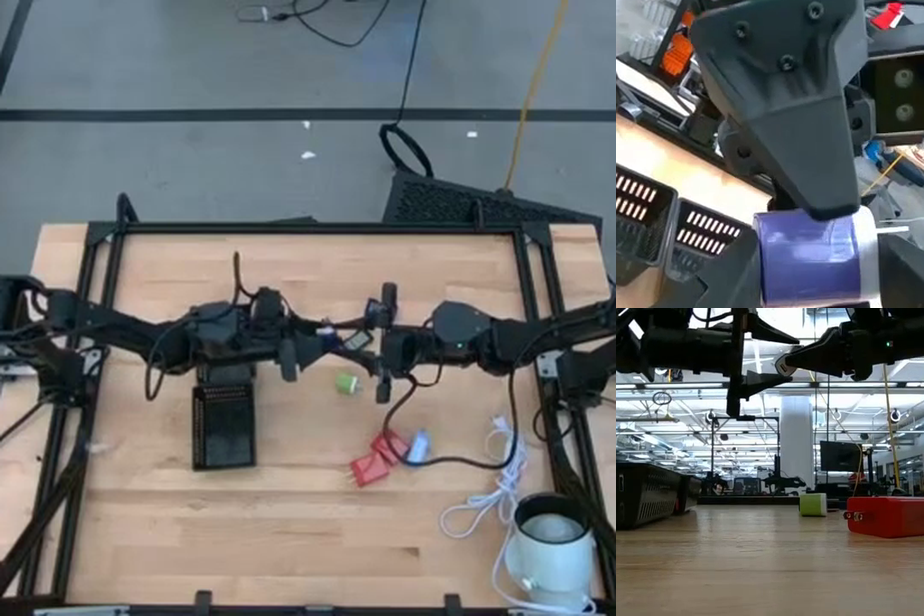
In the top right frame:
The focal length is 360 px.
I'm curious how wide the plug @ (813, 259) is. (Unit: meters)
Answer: 0.027 m.
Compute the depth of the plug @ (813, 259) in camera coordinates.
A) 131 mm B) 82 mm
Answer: B) 82 mm
